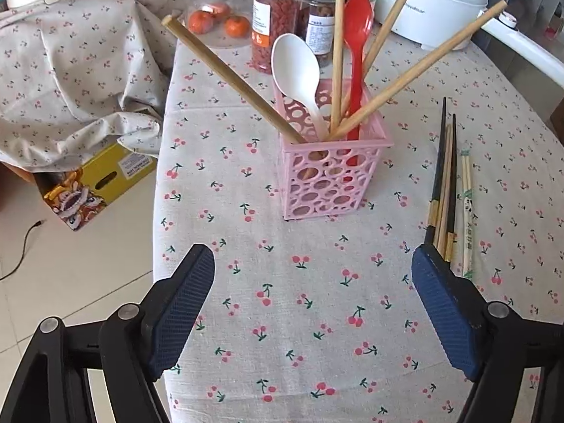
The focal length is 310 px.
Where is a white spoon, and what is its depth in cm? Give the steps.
Location: (296, 65)
Edges: (278, 89), (318, 83)
Apparent span = √((318 − 278)² + (89 − 83)²) = 40 px
Actual span ≈ 3.1 cm
Depth = focal length × actual span / apparent span = 310 × 3.1 / 40 = 24.0 cm
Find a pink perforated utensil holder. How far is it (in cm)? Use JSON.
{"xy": [332, 175], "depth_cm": 23.2}
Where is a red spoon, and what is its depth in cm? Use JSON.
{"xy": [357, 23], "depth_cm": 22.1}
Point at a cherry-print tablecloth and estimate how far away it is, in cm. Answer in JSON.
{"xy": [303, 330], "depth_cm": 21.3}
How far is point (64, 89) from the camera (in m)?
0.376
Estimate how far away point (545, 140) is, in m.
0.407
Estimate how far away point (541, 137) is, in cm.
41.1
